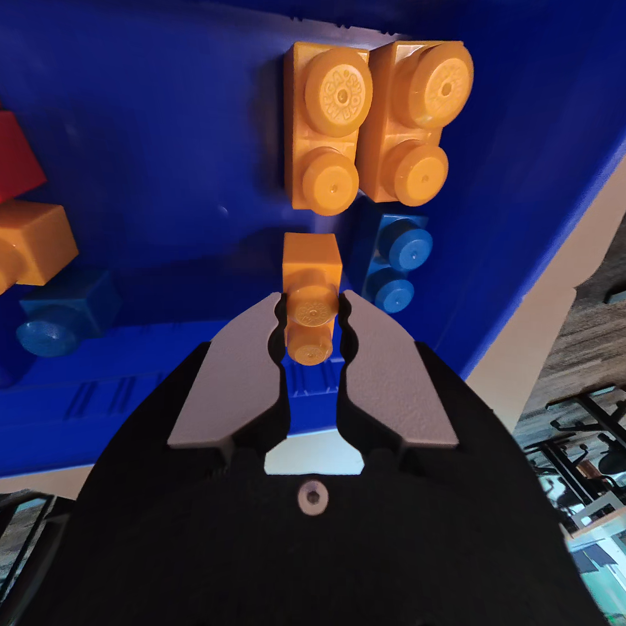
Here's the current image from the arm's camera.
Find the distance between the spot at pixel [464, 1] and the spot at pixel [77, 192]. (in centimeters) About 20.5 cm.
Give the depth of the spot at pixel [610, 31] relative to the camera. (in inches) About 3.3 in.
